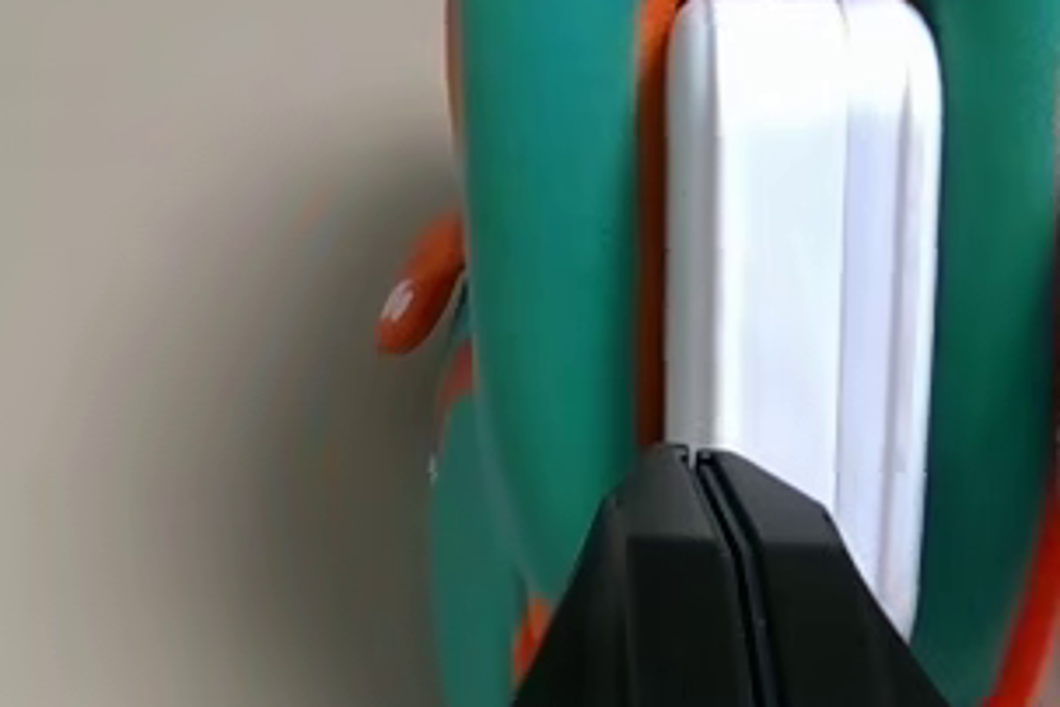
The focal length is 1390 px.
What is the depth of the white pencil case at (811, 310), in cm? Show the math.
True span ≈ 3.1 cm
Endpoints: (666, 306), (932, 314)
Apparent span = √((932 − 666)² + (314 − 306)²) = 266 px
Distance = focal length × true span / apparent span = 1390 × 3.1 / 266 = 16.2 cm
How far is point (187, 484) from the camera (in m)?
0.35
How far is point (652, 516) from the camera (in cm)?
10.7
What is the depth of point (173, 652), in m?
0.32
